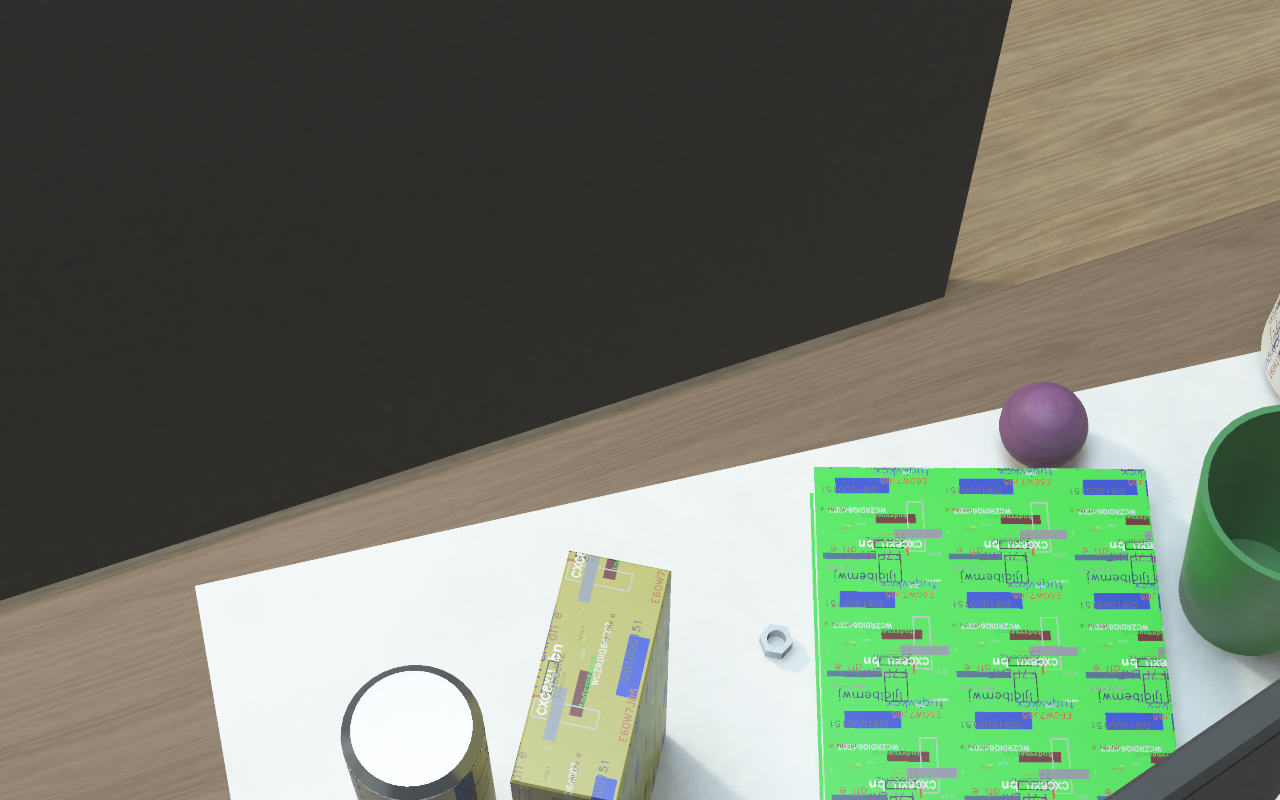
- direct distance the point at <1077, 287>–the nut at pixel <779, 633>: 0.234 m
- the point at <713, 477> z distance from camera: 1.042 m
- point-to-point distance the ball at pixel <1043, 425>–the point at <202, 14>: 0.540 m
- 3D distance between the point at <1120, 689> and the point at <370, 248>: 0.711 m
